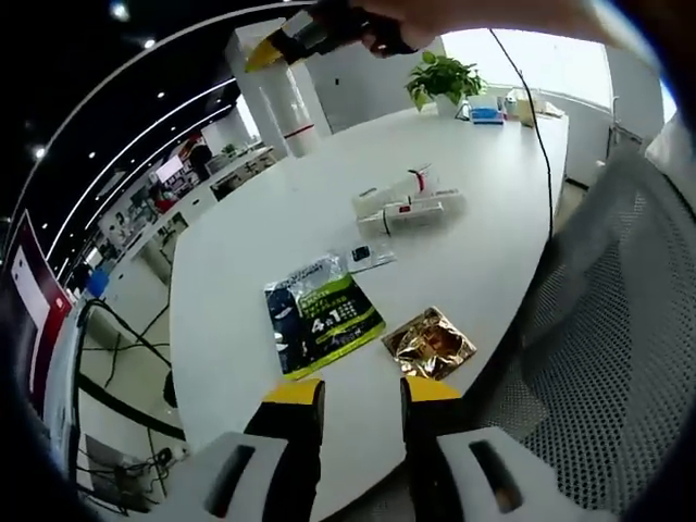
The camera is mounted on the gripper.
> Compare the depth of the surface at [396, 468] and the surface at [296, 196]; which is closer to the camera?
It's the surface at [396, 468].
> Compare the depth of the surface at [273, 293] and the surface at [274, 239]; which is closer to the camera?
It's the surface at [273, 293].
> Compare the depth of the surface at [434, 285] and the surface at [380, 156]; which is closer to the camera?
It's the surface at [434, 285].
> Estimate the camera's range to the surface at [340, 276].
The camera is 28.2 cm from the surface at [340, 276].
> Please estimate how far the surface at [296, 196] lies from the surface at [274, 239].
19.0 cm or so.
